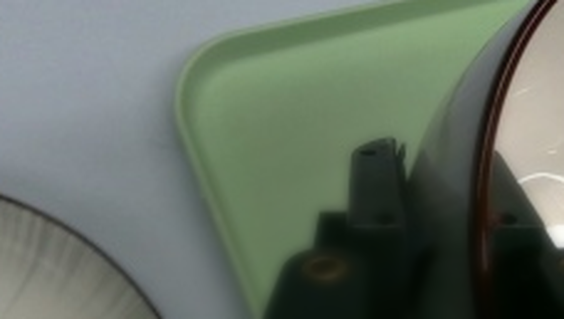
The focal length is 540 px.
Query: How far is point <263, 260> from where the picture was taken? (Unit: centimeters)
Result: Roughly 26.0 cm.
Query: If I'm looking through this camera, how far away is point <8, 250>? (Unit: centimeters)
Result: Roughly 23.4 cm from the viewpoint.
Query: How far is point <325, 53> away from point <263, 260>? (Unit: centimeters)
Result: Approximately 12.0 cm.
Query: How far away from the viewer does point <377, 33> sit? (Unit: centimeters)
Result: It's 31.0 cm away.
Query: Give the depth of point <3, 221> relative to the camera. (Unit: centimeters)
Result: I'd say 23.4 cm.
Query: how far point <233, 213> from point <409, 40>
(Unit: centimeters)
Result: Straight line: 14.6 cm.
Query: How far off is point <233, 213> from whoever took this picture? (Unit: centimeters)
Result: Close to 26.6 cm.
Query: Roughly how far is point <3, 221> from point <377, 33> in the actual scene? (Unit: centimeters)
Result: That's roughly 20.7 cm.
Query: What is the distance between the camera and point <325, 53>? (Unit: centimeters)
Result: I'd estimate 30.2 cm.
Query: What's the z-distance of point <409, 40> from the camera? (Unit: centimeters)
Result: It's 31.3 cm away.
